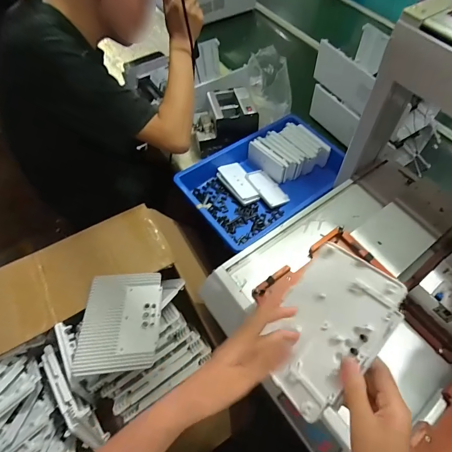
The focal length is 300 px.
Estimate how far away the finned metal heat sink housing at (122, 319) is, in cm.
57.5
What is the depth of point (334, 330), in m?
0.379
